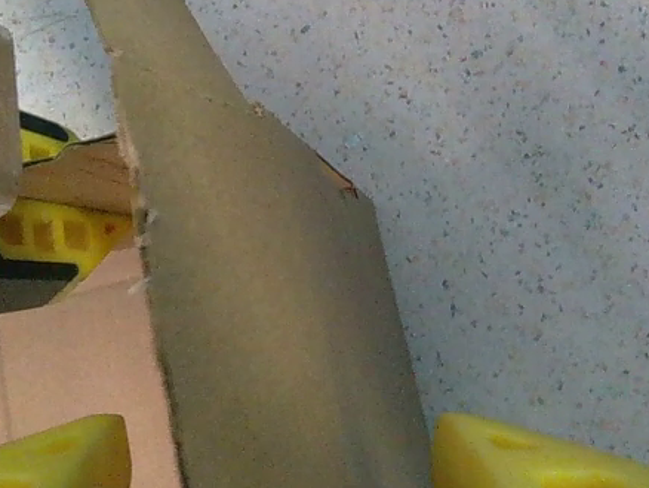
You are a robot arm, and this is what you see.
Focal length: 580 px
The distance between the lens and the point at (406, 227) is 27.8 centimetres.
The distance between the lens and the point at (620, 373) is 26.0 centimetres.
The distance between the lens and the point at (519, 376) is 26.5 centimetres.
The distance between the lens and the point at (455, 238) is 27.5 centimetres.
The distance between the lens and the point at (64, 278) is 17.2 centimetres.
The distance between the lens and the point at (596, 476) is 7.4 centimetres.
